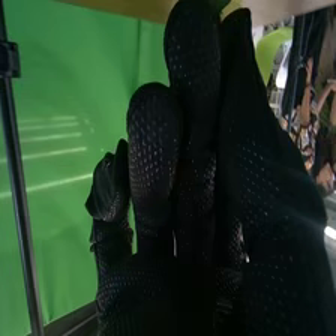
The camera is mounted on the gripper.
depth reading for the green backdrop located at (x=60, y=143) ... 1010 millimeters.
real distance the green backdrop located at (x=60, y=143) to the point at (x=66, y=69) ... 247 millimeters.
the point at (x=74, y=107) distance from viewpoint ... 1028 millimeters.
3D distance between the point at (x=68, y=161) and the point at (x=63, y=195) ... 127 millimeters.
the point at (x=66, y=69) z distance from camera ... 986 millimeters.
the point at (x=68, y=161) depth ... 1042 millimeters.
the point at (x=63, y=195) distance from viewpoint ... 1053 millimeters.
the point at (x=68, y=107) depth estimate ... 1010 millimeters.
